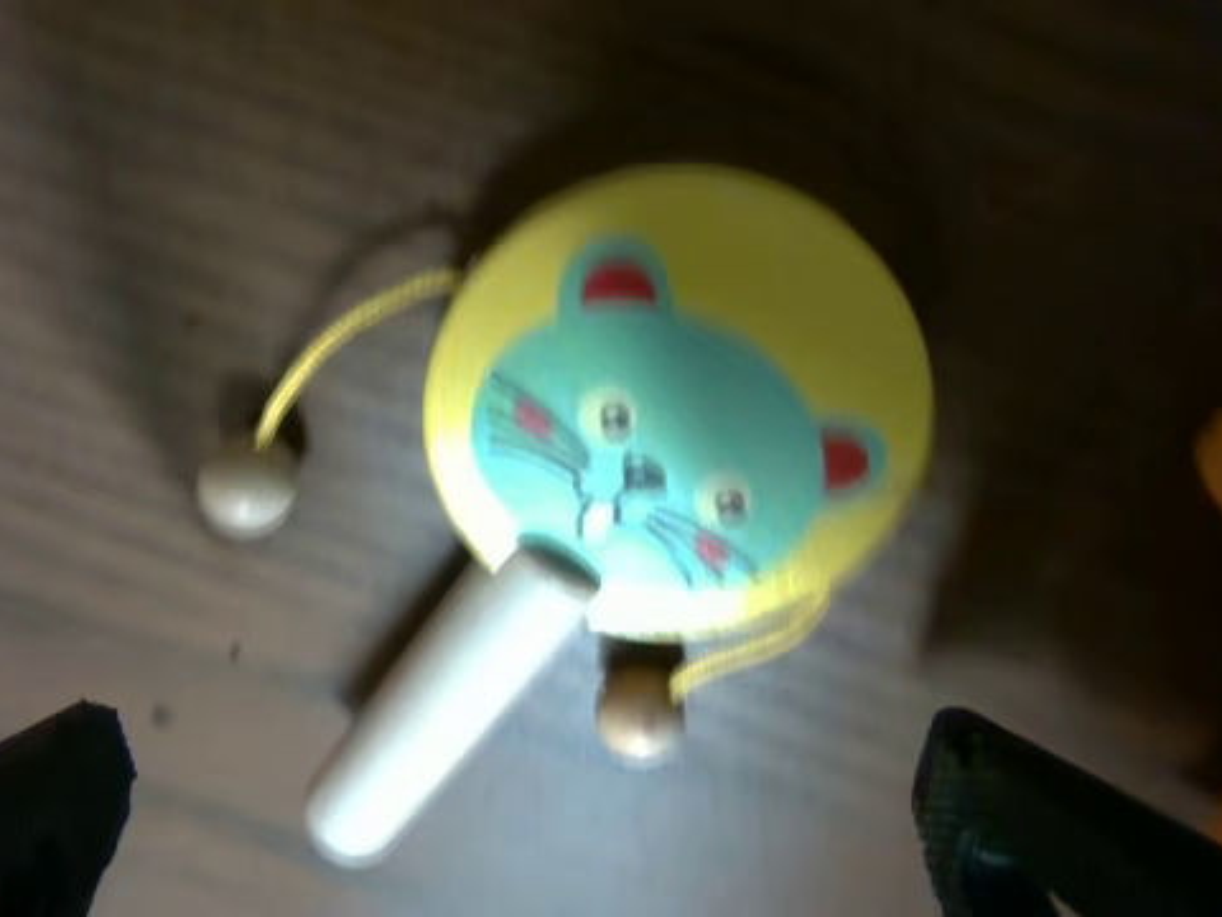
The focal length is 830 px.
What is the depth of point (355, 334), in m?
0.092
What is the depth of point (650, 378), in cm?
8.0
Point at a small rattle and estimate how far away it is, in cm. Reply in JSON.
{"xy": [683, 390], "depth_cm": 8.0}
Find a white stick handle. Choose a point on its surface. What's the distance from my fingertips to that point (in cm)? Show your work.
Where the fingertips would meet: at (503, 752), depth: about 9.5 cm
White stick handle: at (507, 620), depth: about 9.5 cm
Forward = object depth - fingertip depth = 9.5 - 9.5 = 0.0 cm
Right of the fingertips: about 0.0 cm
Down from the fingertips: about -1.5 cm
Straight-line distance = sqrt(forward^2 + right^2 + down^2) = sqrt(0.0^2 + 0.0^2 + (-1.5)^2) = 1.5 cm
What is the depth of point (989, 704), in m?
0.106
